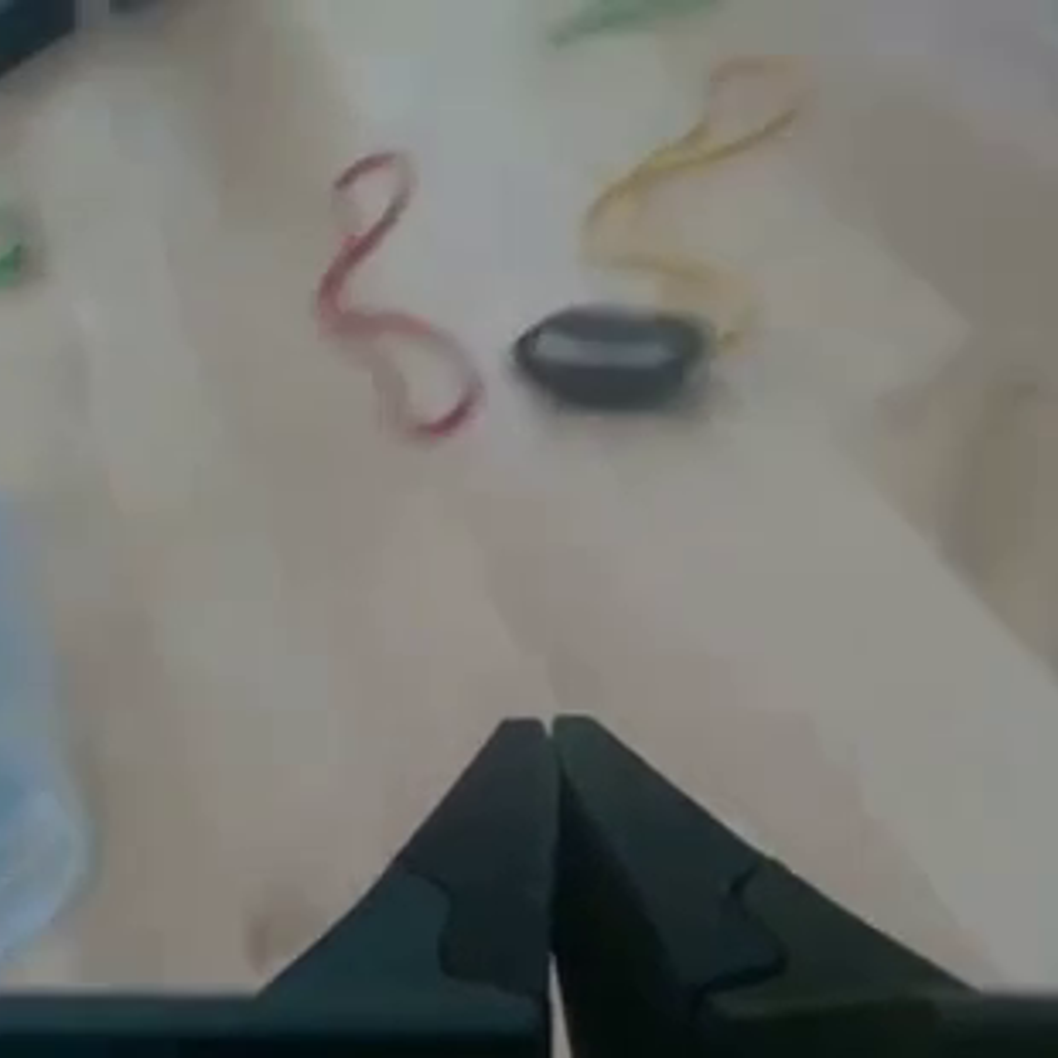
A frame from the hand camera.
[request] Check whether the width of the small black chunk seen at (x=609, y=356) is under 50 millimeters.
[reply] Yes
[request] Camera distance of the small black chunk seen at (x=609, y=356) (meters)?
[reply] 0.30
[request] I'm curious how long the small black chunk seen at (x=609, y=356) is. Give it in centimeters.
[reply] 5
